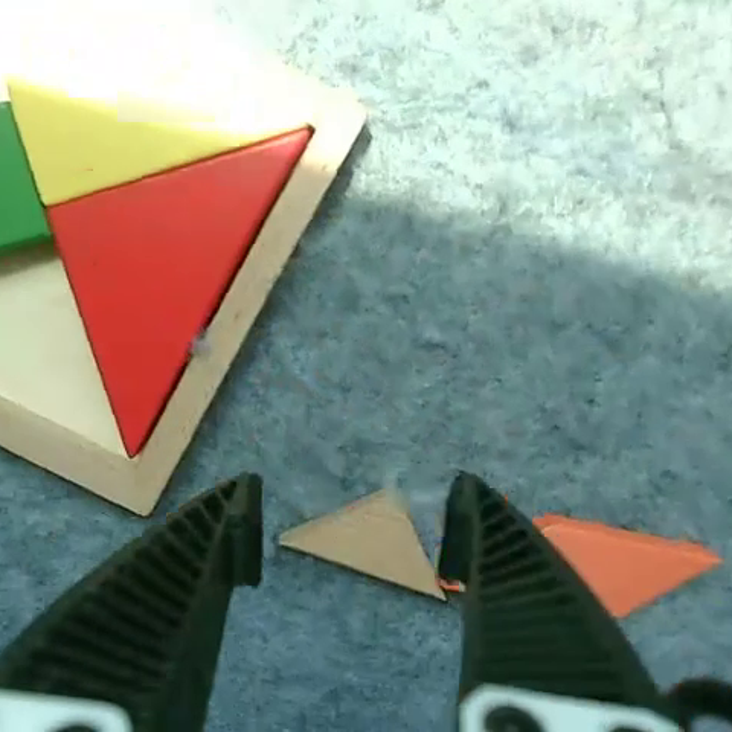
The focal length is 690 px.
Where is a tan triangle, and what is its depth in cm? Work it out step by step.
Location: (368, 537)
Edges: (361, 572), (389, 489)
Span in pixels = √((389 - 361)² + (572 - 489)²) = 88 px
Real span ≈ 2.4 cm
Depth = focal length · real span / span in pixels = 690 · 2.4 / 88 = 18.8 cm
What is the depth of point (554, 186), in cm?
18.0
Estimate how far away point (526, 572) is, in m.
0.098
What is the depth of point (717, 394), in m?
0.187
